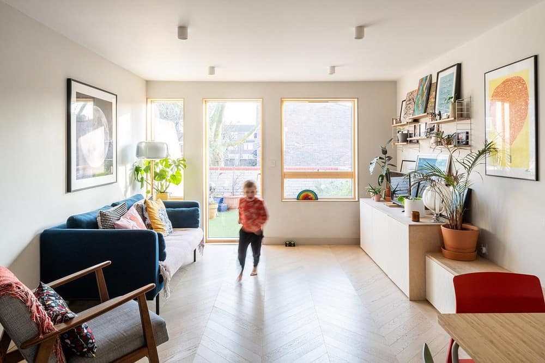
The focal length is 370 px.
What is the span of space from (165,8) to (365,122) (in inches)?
147

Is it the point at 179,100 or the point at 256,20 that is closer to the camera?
the point at 256,20

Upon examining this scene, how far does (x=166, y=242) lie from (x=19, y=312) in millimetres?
2289

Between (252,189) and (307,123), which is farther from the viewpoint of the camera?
(307,123)

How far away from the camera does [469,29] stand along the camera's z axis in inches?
130

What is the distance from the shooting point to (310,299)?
3574mm

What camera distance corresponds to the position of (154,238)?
309 cm

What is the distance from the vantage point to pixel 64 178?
3469mm

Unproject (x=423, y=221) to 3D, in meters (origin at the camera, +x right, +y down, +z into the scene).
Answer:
(1.52, 0.41, 3.68)

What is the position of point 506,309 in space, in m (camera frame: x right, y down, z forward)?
(1.12, 0.61, 1.75)

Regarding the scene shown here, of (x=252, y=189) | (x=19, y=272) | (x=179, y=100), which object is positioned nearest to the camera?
(x=19, y=272)

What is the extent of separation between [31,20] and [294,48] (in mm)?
2386

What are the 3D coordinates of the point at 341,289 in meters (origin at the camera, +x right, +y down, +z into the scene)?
(0.73, 1.14, 3.85)

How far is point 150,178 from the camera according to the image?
5621 mm

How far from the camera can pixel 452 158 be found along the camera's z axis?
3934 millimetres

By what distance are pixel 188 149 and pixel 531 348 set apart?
5.08 metres

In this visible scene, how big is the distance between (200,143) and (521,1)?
169 inches

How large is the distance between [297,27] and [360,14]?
574mm

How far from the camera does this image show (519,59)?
2902 millimetres

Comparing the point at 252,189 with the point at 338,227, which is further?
the point at 338,227

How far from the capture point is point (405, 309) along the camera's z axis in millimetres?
3322

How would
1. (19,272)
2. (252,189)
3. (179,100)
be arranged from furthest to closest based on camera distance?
1. (179,100)
2. (252,189)
3. (19,272)

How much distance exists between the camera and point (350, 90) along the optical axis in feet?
18.8
